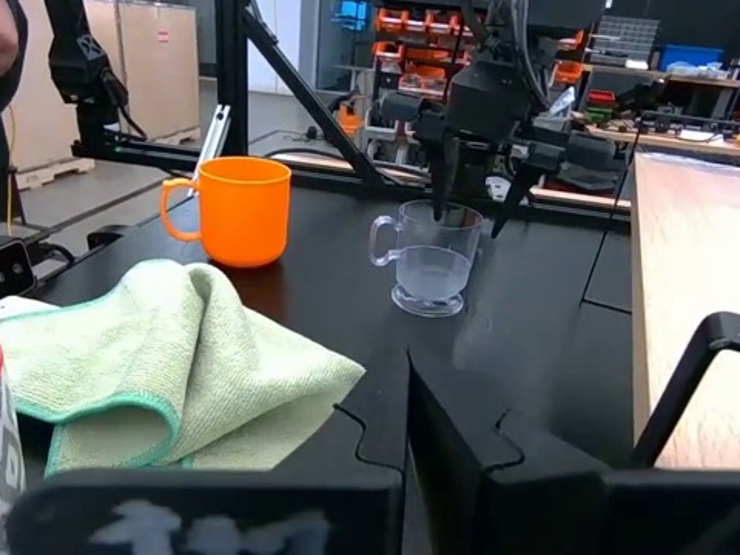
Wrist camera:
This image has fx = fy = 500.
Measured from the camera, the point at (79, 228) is 8.5 feet away.
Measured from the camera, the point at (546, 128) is 1.3 feet away.
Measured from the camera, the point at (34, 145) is 9.0 feet away.
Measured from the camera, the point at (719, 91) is 11.6 feet away.
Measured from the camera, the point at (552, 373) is 1.3 feet away.
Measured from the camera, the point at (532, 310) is 1.6 feet away.
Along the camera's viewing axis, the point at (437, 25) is 7.0 feet out.
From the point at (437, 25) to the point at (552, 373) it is 6.9 feet.
